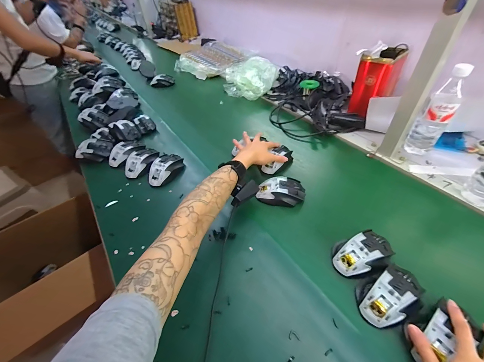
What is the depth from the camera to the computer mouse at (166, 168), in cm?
62.7
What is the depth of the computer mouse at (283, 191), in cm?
55.2
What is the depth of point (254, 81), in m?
0.953
